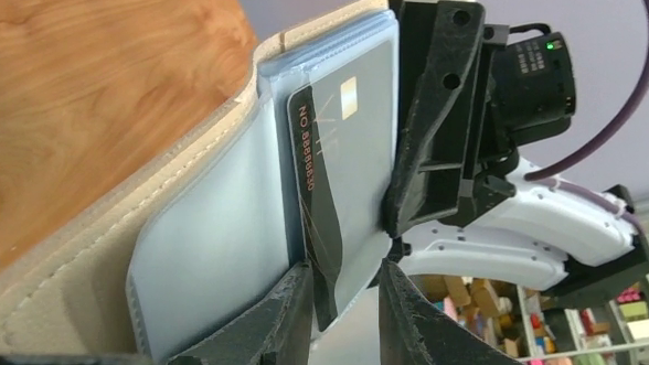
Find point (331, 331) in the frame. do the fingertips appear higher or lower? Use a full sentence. In the frame, the fingertips appear higher than point (331, 331).
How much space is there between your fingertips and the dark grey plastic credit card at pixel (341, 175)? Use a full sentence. The dark grey plastic credit card at pixel (341, 175) sits 2.9 cm from the gripper's fingertips.
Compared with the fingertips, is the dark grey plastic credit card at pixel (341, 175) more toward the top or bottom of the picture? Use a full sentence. The dark grey plastic credit card at pixel (341, 175) is nearer the top of the picture than the fingertips.
